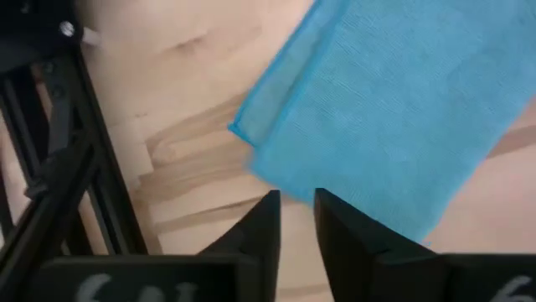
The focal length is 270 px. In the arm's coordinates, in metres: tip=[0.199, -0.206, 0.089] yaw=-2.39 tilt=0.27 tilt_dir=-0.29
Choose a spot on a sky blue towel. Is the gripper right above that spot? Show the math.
Sky blue towel: pixel (410, 91)
Where the gripper would land: (302, 164)
Error right in the picture ~ 0.075 m
Error up in the picture ~ 0.053 m
Picture right, in the arm's axes = (cos(yaw), sin(yaw)) = (cos(-2.39), sin(-2.39)) = (-0.731, -0.683)
Picture up, in the arm's axes = (-sin(yaw), cos(yaw)) = (0.683, -0.731)
Move = error right * picture right + error up * picture up = 0.075 * (-0.731, -0.683) + 0.053 * (0.683, -0.731) = (-0.019, -0.090) m
Goal = tip + move = (0.199, -0.206) + (-0.019, -0.090) = (0.180, -0.296) m
Length of the move = sqrt((-0.019)**2 + (-0.090)**2) = 0.092 m
Lined up (within 0.02 m)? 0.092 >= 0.02, so no
